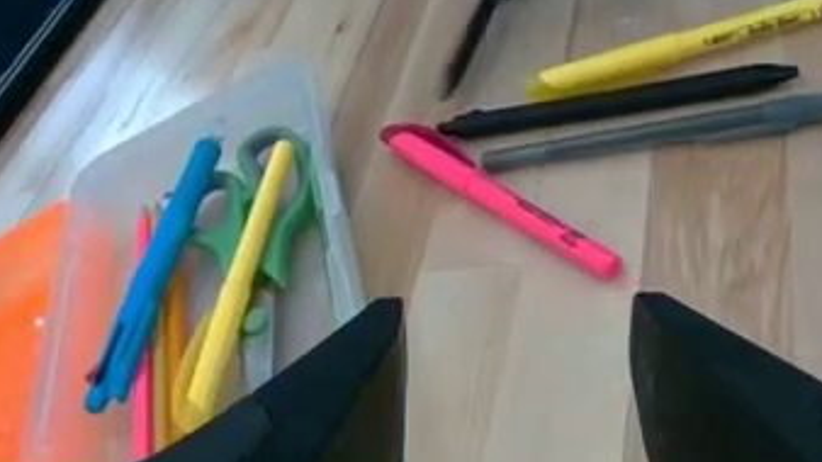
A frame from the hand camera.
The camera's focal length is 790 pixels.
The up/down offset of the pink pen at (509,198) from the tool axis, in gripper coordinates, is 46 mm down.
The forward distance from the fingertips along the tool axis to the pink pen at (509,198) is 182 mm.
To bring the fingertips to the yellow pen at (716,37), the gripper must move 90 mm right, 10 mm up and 207 mm forward.
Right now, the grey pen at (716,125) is 192 mm from the gripper tips.
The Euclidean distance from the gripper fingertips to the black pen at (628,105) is 209 mm.
